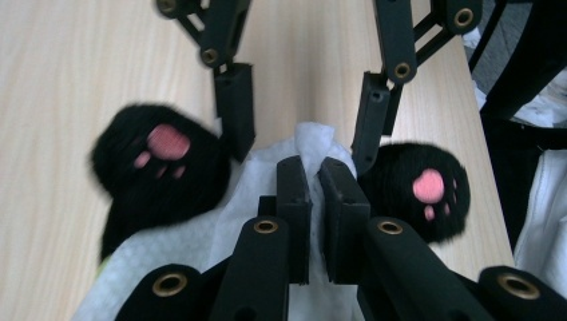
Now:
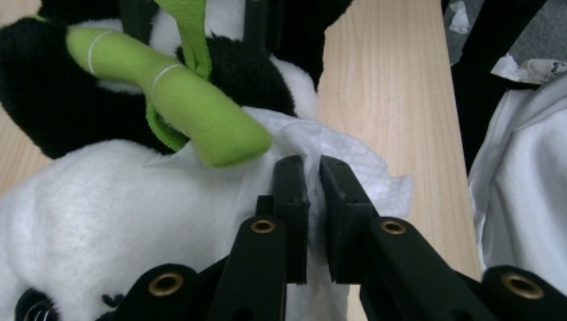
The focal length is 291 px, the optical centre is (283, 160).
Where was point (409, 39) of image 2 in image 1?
[449, 150]
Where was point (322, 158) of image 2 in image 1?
moved
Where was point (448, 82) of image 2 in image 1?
[494, 198]
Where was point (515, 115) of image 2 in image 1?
[556, 191]
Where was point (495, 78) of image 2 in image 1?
[524, 130]
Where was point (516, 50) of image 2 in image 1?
hidden
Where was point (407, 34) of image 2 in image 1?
[445, 143]
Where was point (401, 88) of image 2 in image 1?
hidden
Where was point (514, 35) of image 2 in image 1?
[542, 86]
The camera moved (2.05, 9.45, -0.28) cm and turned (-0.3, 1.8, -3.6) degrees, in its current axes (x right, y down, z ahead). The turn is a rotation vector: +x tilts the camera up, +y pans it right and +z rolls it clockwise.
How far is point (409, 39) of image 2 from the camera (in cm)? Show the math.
In image 1: (449, 150)
Lens distortion: small
With the camera's turn undone = (449, 150) rotated by (0.3, -1.8, 3.6) degrees = (437, 159)
Shift in y = 159 − 39 = 120 px
Pixels from centre = 159 − 160 = -1 px
Depth = (focal length × move down − pixels from centre × move ahead) / shift = (291 × 9.45 − (-1) × (-0.28)) / 120 = (2749.95 − 0.28) / 120 = 2749.67 / 120 = 22.9 cm
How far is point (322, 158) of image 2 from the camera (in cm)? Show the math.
In image 1: it moved, so can't triangulate
Estimated depth ≈ 9.7 cm
